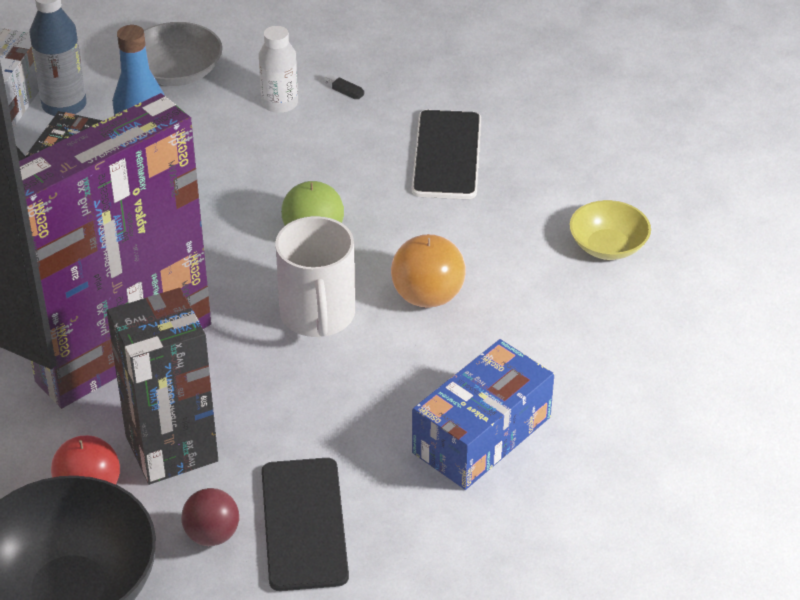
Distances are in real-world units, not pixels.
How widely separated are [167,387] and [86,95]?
665 mm

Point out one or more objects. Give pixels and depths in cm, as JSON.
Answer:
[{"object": "box", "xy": [164, 384], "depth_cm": 176.9}, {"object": "bottle", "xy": [57, 59], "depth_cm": 222.4}]

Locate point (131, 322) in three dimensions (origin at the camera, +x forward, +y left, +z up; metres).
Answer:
(1.760, 0.258, -0.022)

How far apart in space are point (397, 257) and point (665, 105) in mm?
489

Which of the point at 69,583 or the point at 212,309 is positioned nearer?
the point at 69,583

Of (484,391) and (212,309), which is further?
(212,309)

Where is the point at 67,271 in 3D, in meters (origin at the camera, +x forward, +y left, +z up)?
(1.821, 0.331, 0.028)

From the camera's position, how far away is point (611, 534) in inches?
71.35

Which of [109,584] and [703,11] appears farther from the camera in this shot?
[703,11]

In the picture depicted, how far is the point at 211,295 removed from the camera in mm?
2055

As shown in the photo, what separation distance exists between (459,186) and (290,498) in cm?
51.3

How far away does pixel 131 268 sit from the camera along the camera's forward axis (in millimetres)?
1882

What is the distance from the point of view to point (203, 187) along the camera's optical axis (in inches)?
86.17

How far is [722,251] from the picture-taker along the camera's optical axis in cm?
211.0

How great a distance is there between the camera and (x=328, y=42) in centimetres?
239.9

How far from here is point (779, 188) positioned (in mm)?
2190

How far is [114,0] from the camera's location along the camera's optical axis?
2.466m

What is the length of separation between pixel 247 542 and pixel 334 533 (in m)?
0.086
